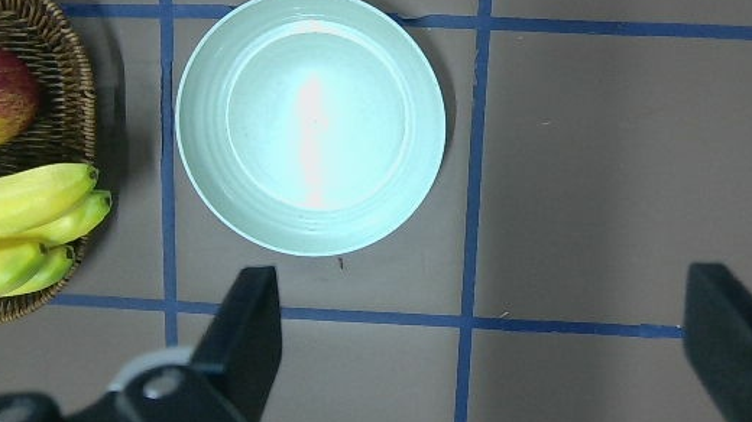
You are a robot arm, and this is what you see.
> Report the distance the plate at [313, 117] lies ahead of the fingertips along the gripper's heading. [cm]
Approx. 35.1 cm
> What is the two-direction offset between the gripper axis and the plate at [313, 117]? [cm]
11.0 cm to the left / 3.7 cm down
